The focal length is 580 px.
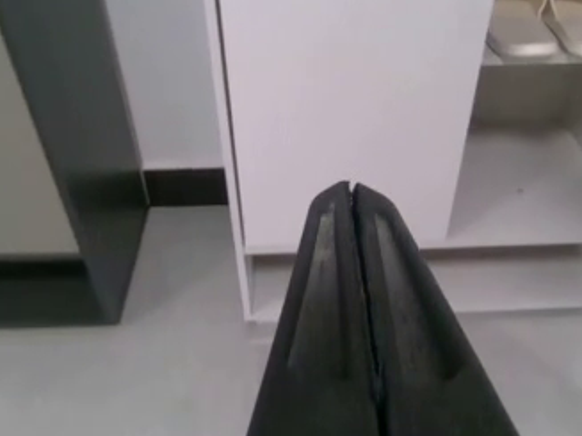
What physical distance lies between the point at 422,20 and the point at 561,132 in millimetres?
435

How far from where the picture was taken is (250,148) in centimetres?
59.4

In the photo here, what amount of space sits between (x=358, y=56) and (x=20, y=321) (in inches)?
21.91

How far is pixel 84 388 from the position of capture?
69.5 centimetres

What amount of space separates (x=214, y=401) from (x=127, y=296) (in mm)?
218

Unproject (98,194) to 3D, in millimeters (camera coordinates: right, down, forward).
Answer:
(-238, -29, 721)

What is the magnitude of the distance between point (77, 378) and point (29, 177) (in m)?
0.260

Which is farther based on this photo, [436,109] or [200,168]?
[200,168]

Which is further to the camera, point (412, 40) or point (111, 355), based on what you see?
point (111, 355)

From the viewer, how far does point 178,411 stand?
672mm

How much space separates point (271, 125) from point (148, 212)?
43.4 cm

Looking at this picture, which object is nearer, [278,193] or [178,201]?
[278,193]

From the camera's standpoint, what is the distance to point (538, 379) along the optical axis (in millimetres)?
696

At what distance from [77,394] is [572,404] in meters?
0.592

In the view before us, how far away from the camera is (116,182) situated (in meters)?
0.793

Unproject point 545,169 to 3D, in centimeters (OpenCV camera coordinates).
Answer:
(34.4, -6.5, 76.5)

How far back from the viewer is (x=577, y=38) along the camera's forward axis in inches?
22.85

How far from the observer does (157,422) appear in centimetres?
66.3

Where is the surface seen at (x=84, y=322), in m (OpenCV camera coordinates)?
(-0.271, 0.138, 0.759)

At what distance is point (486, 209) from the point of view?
0.715 metres

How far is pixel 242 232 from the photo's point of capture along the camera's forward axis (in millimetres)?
676
